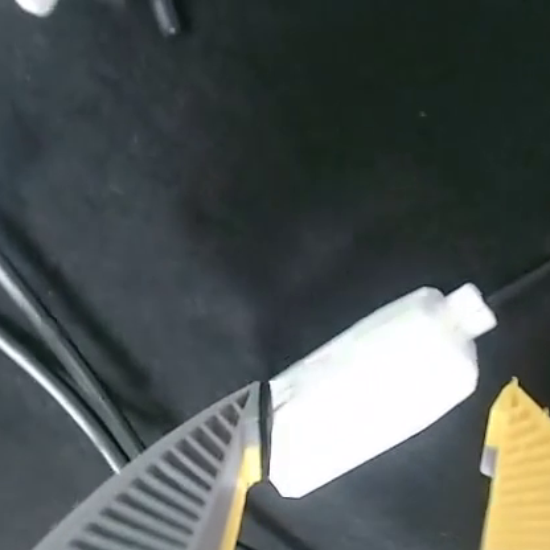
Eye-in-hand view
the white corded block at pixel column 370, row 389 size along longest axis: 56 mm
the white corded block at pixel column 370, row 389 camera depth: 124 mm
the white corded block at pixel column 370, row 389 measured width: 27 mm
